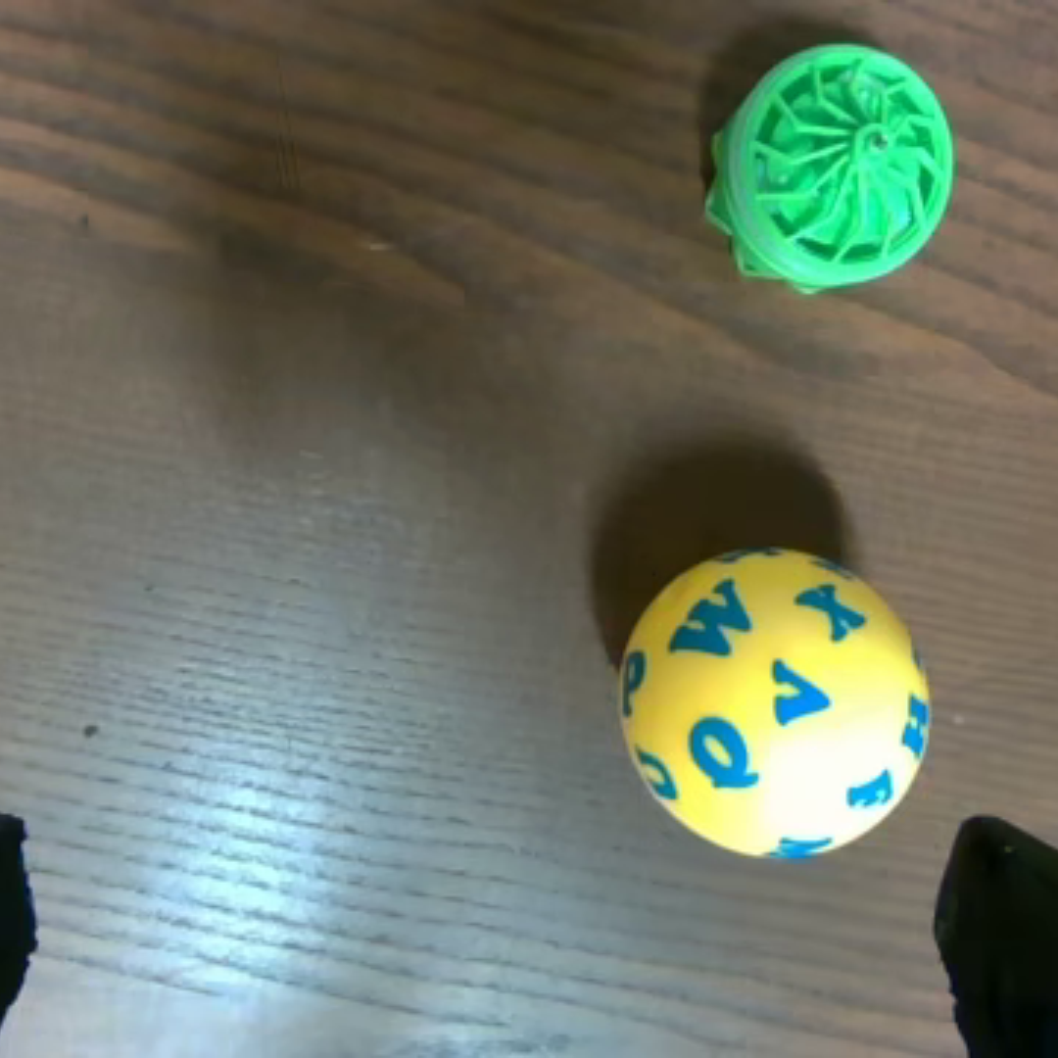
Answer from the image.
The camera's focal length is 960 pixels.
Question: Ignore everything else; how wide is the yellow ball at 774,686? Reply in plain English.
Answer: It measures about 0.059m.

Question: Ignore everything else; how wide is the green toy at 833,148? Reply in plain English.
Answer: It measures about 0.054m.

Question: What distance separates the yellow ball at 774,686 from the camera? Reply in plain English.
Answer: The camera is 0.182m from the yellow ball at 774,686.

